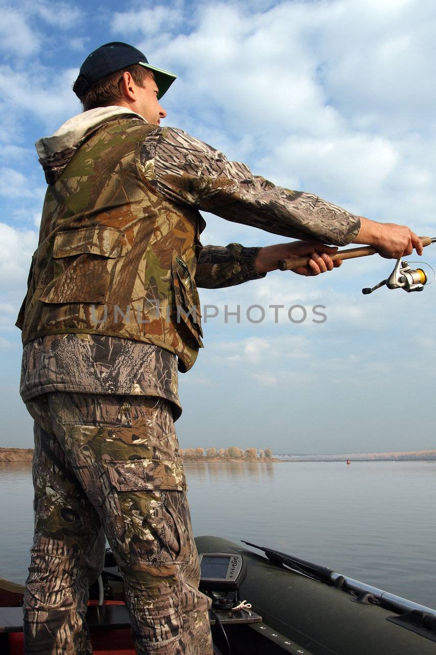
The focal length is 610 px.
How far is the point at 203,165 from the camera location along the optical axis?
2081 millimetres

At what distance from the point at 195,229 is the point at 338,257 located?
785 millimetres

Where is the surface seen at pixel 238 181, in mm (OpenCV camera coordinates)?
(72, -511, 2114)

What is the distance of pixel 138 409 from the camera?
196 cm

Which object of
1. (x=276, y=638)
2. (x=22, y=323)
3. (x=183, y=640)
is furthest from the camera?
(x=276, y=638)

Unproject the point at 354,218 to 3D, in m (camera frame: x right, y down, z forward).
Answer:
(0.53, -0.42, 2.35)

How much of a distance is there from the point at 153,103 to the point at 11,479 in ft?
108

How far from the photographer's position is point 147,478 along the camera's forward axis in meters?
1.90

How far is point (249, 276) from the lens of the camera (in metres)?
2.92

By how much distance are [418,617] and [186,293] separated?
6.10ft

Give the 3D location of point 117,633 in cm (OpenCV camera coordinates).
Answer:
(-48, 146, 293)

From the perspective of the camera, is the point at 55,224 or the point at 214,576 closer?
the point at 55,224

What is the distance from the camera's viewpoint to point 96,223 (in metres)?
2.04

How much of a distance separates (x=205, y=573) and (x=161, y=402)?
1805 millimetres

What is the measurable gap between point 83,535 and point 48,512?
0.15 m

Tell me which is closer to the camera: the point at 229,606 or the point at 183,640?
the point at 183,640

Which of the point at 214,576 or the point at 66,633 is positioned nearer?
the point at 66,633

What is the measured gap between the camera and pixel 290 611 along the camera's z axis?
3.21 m

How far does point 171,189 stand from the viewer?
209 cm

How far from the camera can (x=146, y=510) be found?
1887mm

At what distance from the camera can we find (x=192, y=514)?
1601cm

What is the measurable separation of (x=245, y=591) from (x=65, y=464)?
2.01 meters

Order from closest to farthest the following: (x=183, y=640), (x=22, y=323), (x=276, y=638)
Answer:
(x=183, y=640) → (x=22, y=323) → (x=276, y=638)
